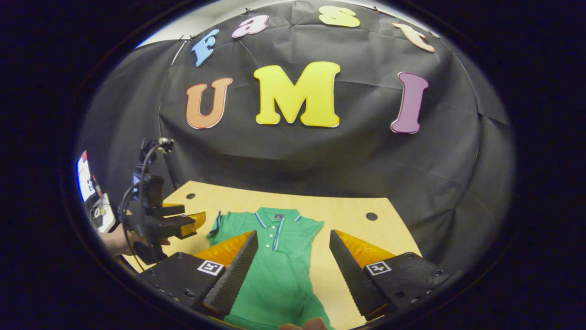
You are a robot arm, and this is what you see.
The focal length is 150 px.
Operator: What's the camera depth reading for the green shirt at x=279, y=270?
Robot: 30.3 cm or so.
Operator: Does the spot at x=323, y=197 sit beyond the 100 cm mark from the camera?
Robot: no
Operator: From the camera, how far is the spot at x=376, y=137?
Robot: Estimated at 50.8 cm.
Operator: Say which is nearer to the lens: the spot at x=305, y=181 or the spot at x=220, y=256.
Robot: Closer: the spot at x=220, y=256
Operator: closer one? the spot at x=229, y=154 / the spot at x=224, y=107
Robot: Looks like the spot at x=224, y=107.
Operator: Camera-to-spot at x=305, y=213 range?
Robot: Its depth is about 55.5 cm.
